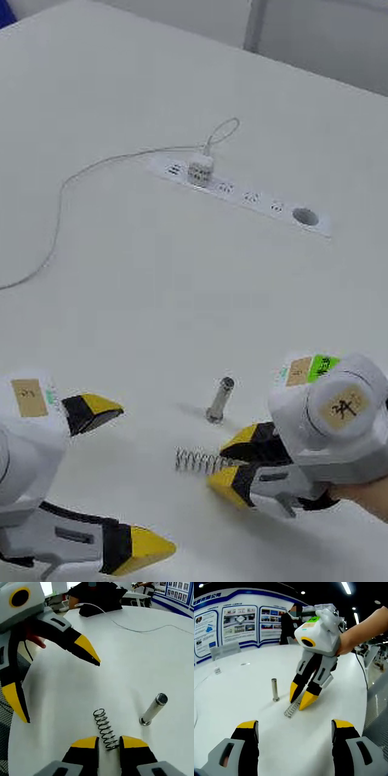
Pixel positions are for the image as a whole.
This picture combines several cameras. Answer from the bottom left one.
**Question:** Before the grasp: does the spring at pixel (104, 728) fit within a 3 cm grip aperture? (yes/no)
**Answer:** yes

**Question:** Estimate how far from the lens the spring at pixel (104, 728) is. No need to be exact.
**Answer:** 13 cm

